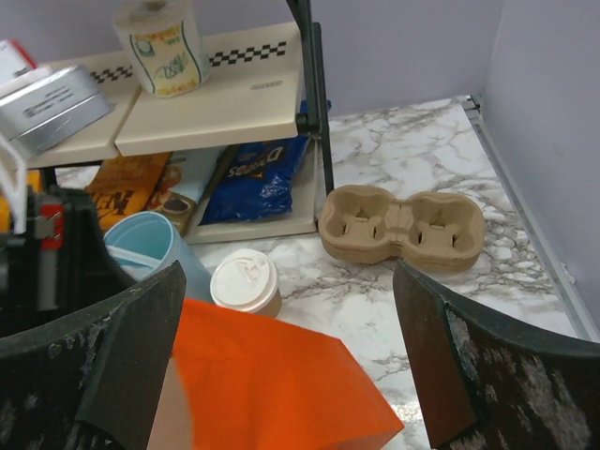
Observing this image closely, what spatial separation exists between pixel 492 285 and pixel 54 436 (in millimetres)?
537

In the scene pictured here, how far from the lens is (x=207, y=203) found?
635 millimetres

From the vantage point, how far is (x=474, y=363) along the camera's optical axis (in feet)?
0.26

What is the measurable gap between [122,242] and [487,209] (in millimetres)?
544

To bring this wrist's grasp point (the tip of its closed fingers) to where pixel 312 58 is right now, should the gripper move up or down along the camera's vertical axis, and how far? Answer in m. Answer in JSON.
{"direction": "up", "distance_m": 0.214}

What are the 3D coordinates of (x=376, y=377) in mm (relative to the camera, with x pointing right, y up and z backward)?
(94, -191, -465)

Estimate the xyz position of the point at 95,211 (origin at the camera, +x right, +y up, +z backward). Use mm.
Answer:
(-102, 8, -179)

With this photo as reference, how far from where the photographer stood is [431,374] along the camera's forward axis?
108 millimetres

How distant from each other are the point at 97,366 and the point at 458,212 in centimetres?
49.9

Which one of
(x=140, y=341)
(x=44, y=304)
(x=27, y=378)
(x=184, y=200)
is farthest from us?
(x=184, y=200)

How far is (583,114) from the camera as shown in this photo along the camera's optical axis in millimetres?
453

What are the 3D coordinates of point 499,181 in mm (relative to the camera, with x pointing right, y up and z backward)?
(327, 76, -607)

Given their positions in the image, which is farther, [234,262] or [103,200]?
[103,200]

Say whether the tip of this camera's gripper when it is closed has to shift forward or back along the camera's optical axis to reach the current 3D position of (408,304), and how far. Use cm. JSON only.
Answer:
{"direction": "back", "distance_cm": 1.8}

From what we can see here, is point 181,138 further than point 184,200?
No

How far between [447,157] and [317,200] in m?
0.25

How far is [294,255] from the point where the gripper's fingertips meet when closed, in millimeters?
444

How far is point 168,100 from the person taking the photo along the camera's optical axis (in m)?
0.50

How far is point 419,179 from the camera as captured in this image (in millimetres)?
637

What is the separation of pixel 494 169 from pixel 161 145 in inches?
20.99

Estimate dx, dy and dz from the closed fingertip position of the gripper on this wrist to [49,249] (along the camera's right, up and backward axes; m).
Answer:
(-0.107, 0.009, -0.013)

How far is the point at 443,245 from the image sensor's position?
1.678ft

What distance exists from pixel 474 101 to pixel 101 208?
0.74 meters

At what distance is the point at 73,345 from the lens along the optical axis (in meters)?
0.08

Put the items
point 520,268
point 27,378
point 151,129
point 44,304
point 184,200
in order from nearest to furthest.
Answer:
1. point 27,378
2. point 44,304
3. point 151,129
4. point 520,268
5. point 184,200

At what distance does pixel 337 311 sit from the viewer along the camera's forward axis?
1.720 ft

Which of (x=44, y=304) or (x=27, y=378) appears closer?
(x=27, y=378)
